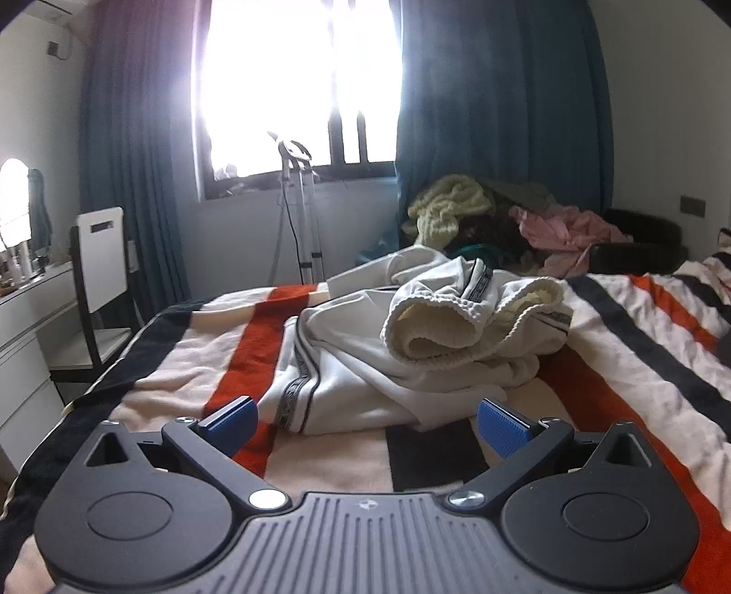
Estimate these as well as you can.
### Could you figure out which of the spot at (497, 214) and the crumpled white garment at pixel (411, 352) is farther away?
the spot at (497, 214)

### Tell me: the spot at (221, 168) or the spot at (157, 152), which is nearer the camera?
the spot at (157, 152)

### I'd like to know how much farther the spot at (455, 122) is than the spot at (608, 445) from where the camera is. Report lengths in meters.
roughly 1.41 metres

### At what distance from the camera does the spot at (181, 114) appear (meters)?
roughly 1.41 metres

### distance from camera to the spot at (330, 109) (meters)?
roughly 1.66 metres

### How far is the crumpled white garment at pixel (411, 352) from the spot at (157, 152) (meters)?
roughly 1.87 metres

